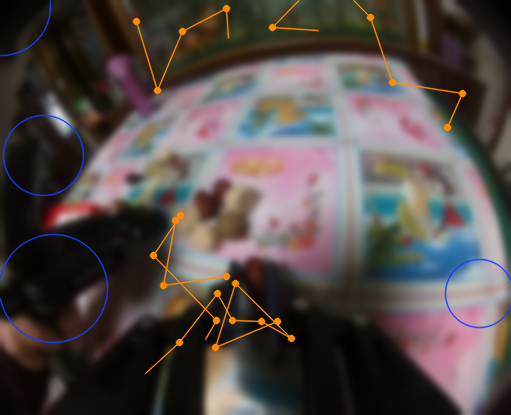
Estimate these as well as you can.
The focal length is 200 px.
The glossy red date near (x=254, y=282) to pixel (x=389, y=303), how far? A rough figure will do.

Approx. 9 centimetres.

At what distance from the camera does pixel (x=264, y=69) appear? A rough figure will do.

Approx. 36 centimetres.

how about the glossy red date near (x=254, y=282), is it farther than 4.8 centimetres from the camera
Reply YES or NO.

YES.

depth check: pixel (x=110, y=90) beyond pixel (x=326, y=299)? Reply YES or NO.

YES.

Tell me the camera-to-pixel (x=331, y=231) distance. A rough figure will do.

Approx. 14 centimetres.

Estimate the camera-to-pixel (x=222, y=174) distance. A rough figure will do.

Approx. 20 centimetres.

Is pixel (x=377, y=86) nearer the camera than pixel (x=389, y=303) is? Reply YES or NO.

NO.

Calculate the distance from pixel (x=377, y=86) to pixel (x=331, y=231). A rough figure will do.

Approx. 31 centimetres.

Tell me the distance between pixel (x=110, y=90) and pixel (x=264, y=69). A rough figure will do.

Approx. 171 centimetres.

